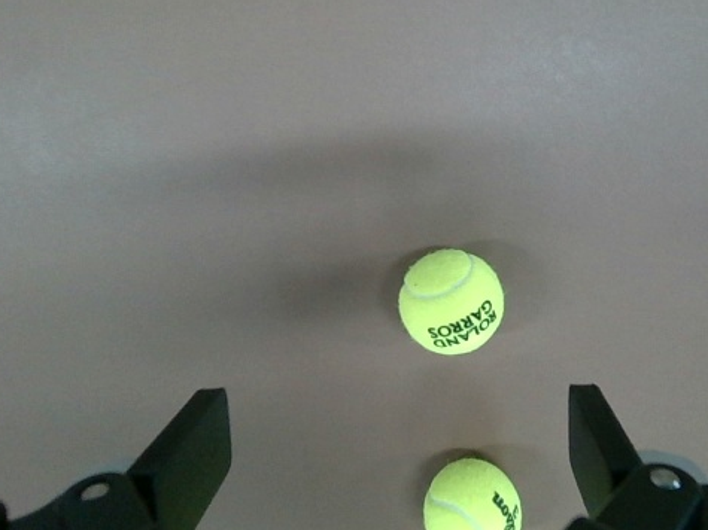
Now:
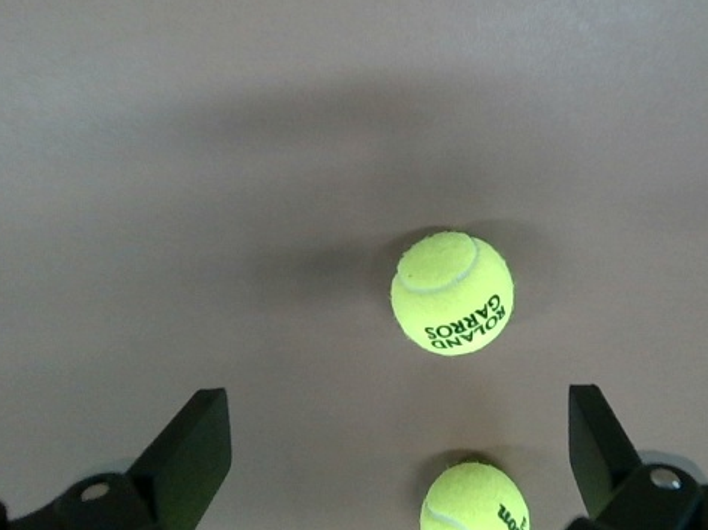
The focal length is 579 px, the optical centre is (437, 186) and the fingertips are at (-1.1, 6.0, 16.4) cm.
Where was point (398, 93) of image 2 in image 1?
[403, 134]
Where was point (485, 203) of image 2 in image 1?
[479, 225]
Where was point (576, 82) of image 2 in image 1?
[555, 122]
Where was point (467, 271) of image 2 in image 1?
[463, 280]
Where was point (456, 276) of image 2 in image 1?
[455, 283]
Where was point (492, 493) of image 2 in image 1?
[487, 482]
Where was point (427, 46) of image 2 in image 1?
[428, 94]
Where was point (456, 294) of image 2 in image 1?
[455, 299]
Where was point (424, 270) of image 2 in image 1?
[427, 279]
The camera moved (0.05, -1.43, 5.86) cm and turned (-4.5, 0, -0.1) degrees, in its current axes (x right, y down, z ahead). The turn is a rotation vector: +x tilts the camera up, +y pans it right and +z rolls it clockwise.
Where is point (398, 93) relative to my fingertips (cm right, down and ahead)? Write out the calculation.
Same point in image 1: (403, 134)
Lens distortion: small
With the camera's turn undone = (403, 134) rotated by (4.5, 0, 0.1) degrees = (403, 88)
Parallax in x = 403 − 398 = 5 px, too small to triangulate
Depth by eye ≈ 32.9 cm
Right of the camera = (x − centre x) × depth / focal length = (398 − 437) × 32.9 / 579 = -2.2 cm
Down from the camera = (y − centre y) × depth / focal length = (93 − 186) × 32.9 / 579 = -5.3 cm
Offset = (right, down, depth) − fingertips = (-2.2, -5.3, 32.9) − (-1.1, 6.0, 16.4) = (-1.1, -11.3, 16.5) cm
Would closing now pinch that exact spot? no
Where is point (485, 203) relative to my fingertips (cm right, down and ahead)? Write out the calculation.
Same point in image 1: (479, 225)
Lens distortion: small
With the camera's turn undone = (479, 225) rotated by (4.5, 0, 0.1) degrees = (479, 180)
Parallax in y = 180 − 203 = -23 px
Pixels from centre = 180 − 186 = -6 px
Depth = (focal length × move down − pixels from centre × move ahead) / parallax = (579 × (-1.43) − (-6) × 5.86) / (-23) = (-827.97 − (-35.16)) / (-23) = -792.81 / (-23) = 34.5 cm
Right of the camera = (x − centre x) × depth / focal length = (485 − 437) × 34.5 / 579 = 2.9 cm
Down from the camera = (y − centre y) × depth / focal length = (203 − 186) × 34.5 / 579 = 1.0 cm
Offset = (right, down, depth) − fingertips = (2.9, 1.0, 34.5) − (-1.1, 6.0, 16.4) = (4.0, -5.0, 18.1) cm
Would closing now pinch that exact spot? no
